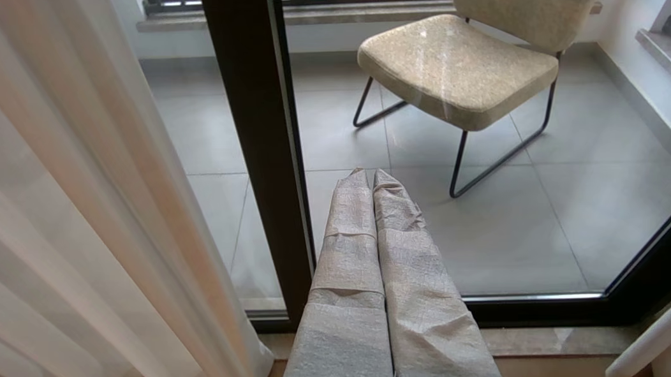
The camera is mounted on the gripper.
### Which lies at the greater depth: point (111, 106) or point (440, 210)?
It would be point (440, 210).

### In terms of distance to the camera, which is greater: point (12, 53) or point (95, 124)?
It's point (95, 124).

### Depth of point (545, 343) from the viewer?
It's about 1.071 m away.

### Find the distance between point (545, 343) and point (440, 210).
It comes to 0.480 m.

### what depth is point (596, 256) at
Estimated at 1.189 m.

### Is point (34, 56) out past 0.3 m from the camera? Answer yes or no.
yes

